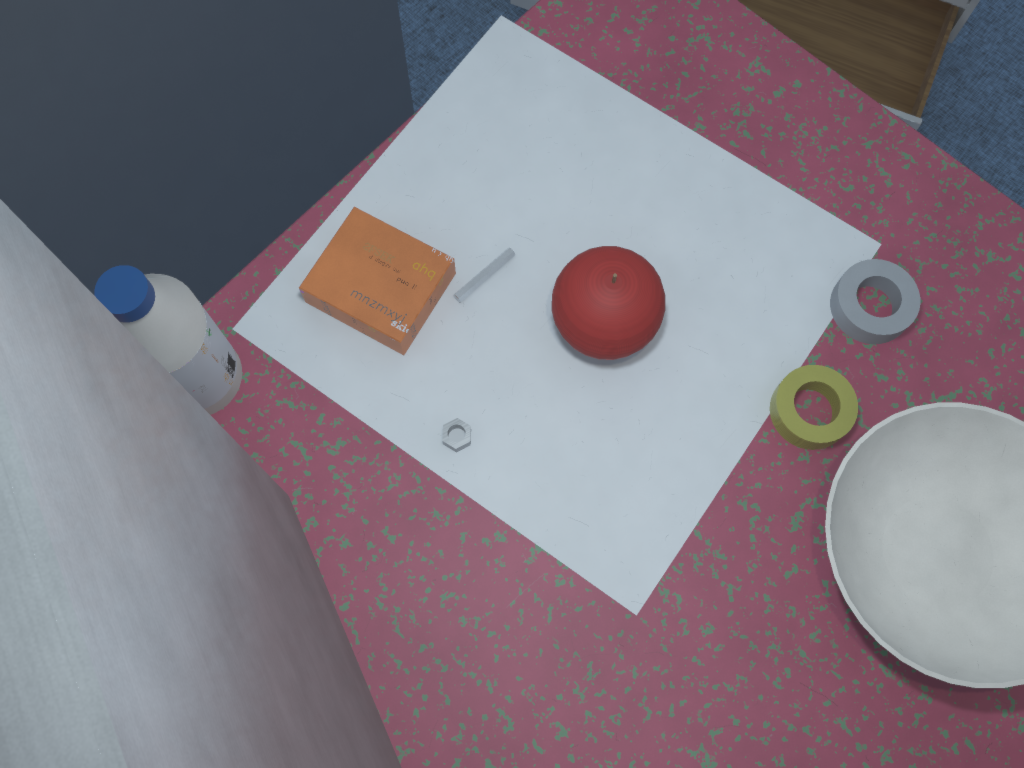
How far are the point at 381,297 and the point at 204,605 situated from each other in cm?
41.0

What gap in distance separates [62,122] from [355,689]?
685mm

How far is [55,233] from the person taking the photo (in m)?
1.10

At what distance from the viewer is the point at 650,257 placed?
75.4cm

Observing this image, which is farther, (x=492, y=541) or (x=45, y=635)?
(x=492, y=541)

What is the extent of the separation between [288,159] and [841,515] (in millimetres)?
941

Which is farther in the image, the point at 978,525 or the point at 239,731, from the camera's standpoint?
the point at 978,525

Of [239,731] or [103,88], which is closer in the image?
[239,731]

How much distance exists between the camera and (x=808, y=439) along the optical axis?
0.69 metres

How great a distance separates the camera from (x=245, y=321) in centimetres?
73.6

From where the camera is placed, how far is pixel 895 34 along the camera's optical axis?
187.9 cm

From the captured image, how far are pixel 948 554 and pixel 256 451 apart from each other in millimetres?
474

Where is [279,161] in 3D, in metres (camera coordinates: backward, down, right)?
(-1.343, -0.293, -0.306)

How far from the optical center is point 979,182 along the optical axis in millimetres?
775

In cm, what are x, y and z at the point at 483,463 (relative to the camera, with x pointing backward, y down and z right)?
(-70.4, 5.5, -2.0)

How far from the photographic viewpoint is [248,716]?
316mm

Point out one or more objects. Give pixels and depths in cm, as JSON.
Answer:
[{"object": "nut", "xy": [456, 425], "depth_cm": 70.4}]

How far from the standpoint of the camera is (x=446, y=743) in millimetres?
648
